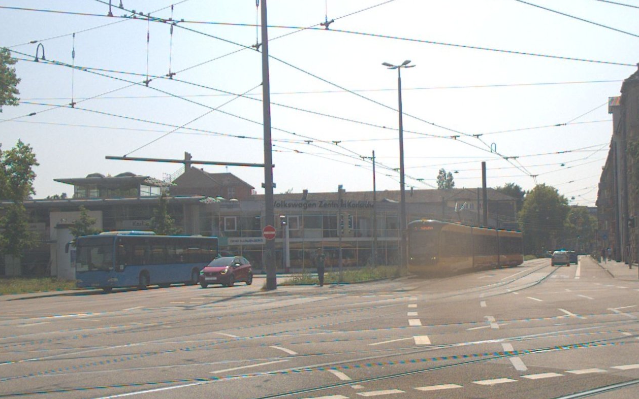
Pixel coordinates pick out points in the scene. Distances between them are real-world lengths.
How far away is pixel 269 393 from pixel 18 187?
57105 millimetres

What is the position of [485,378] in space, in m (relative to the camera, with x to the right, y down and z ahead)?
(1.92, 1.98, 9.33)

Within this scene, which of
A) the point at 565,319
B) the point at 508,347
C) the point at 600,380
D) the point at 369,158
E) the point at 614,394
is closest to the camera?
the point at 614,394

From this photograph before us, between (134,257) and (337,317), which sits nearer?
(337,317)

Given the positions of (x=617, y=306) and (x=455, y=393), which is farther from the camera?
(x=617, y=306)

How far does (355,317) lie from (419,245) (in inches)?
1281

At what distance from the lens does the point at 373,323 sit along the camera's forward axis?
17.4m

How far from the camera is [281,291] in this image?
3404cm

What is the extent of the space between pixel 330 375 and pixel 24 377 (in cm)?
398

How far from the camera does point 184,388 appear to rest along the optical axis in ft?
30.5

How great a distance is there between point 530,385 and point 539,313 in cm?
1071

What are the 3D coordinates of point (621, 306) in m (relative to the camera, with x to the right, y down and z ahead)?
(7.57, 2.56, 20.18)

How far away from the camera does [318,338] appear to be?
47.7ft

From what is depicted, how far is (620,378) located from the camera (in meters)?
9.05

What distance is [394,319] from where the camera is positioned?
18221 millimetres

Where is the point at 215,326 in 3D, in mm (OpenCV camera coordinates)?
(-2261, 2643, 17891)

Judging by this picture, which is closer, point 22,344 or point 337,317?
point 22,344

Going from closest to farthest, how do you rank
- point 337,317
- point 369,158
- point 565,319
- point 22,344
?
point 22,344 → point 565,319 → point 337,317 → point 369,158

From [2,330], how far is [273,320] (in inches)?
237

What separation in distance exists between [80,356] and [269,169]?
79.9ft

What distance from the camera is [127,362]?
39.0ft

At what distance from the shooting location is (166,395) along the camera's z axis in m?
8.88

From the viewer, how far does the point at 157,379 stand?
1010cm
